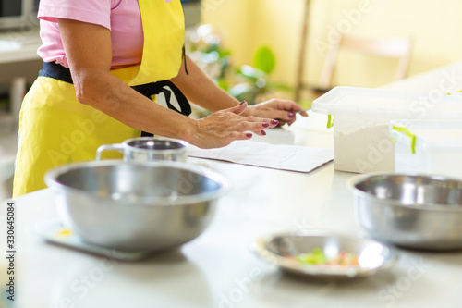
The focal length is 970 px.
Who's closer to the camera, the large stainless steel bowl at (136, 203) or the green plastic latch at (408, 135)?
The large stainless steel bowl
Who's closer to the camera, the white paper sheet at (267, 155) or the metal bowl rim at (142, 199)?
The metal bowl rim
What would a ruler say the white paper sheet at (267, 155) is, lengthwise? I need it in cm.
Roughly 28.8 cm
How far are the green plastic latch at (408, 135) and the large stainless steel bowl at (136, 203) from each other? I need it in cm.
Roughly 50.3 cm
